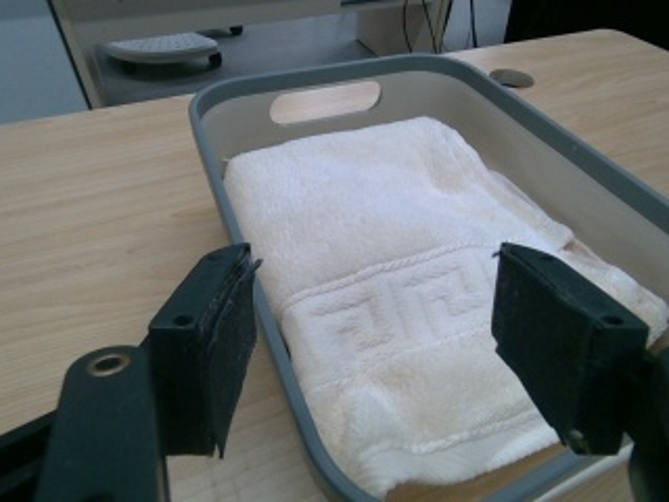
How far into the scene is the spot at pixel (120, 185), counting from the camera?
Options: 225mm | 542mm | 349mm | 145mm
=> 349mm
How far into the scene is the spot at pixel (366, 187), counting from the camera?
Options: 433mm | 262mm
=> 262mm
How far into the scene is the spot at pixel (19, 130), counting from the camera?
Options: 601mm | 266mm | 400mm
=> 400mm
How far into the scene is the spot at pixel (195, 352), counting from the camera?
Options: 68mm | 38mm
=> 68mm
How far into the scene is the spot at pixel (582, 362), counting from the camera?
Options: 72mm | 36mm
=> 72mm
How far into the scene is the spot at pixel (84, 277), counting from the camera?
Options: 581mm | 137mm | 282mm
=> 282mm
